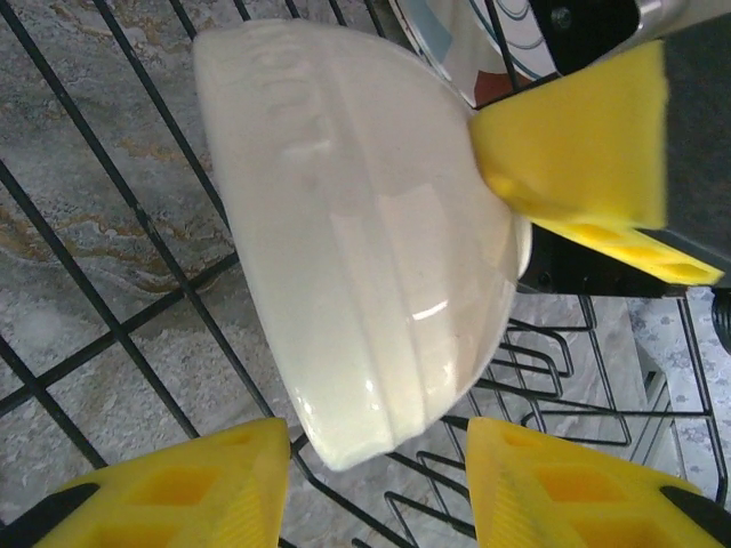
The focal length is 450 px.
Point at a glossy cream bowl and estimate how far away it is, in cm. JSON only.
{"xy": [382, 254], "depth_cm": 7.5}
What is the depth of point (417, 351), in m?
0.080
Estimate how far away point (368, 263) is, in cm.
7.4
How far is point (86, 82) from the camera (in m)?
0.157
